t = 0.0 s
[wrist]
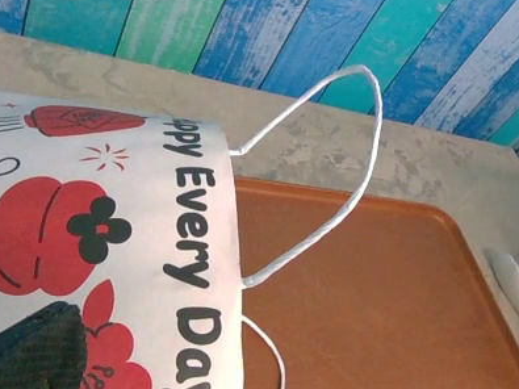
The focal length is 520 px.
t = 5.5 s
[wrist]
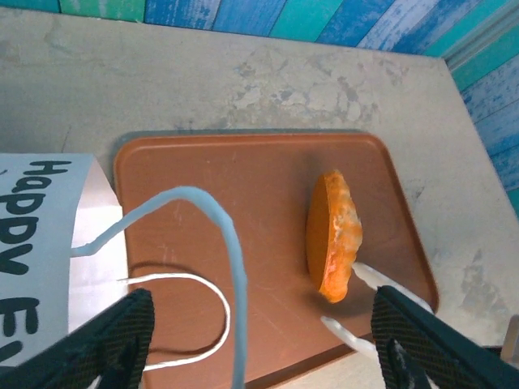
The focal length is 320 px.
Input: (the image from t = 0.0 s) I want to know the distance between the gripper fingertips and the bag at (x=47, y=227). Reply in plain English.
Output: 16.5 cm, roughly.
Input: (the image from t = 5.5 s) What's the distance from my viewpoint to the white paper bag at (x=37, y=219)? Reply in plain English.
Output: Its depth is about 12.5 cm.
